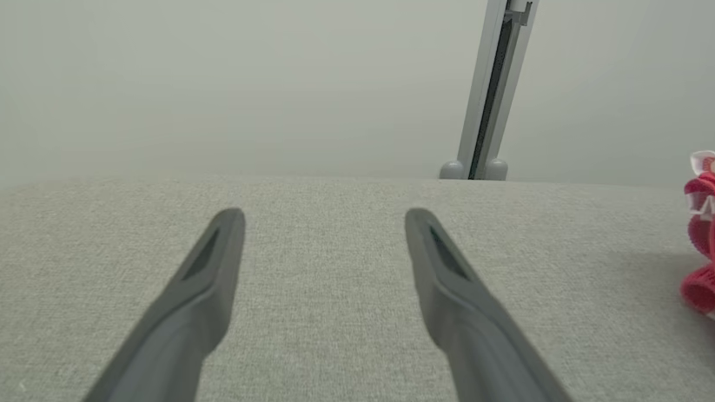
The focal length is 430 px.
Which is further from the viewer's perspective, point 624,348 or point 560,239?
point 560,239

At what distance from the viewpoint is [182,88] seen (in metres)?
0.708

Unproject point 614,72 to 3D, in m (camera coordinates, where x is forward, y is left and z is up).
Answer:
(0.749, -0.446, 0.224)

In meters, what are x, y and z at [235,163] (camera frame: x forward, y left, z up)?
(0.777, 0.227, 0.071)

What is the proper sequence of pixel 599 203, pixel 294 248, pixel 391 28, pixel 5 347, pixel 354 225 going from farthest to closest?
pixel 391 28, pixel 599 203, pixel 354 225, pixel 294 248, pixel 5 347

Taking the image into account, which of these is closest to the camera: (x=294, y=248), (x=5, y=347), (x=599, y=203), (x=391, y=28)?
(x=5, y=347)

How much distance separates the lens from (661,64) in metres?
0.746

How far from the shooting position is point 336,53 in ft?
2.292

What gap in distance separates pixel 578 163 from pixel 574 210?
0.509 m

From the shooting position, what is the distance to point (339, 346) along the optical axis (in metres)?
0.230

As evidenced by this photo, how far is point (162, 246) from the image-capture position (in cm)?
30.5

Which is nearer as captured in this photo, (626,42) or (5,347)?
(5,347)

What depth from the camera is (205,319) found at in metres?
0.077

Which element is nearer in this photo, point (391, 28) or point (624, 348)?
point (624, 348)

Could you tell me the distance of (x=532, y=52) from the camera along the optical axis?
2.391 feet

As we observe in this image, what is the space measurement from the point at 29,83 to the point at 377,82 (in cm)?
59.2

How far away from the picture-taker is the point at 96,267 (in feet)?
0.911

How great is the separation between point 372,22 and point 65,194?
506 millimetres

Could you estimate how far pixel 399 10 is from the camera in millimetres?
675

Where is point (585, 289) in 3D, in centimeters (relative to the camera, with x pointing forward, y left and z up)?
(28.2, -15.2, -5.9)

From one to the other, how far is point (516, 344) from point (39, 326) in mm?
270

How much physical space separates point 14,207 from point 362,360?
352 millimetres

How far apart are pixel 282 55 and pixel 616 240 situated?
0.554 m
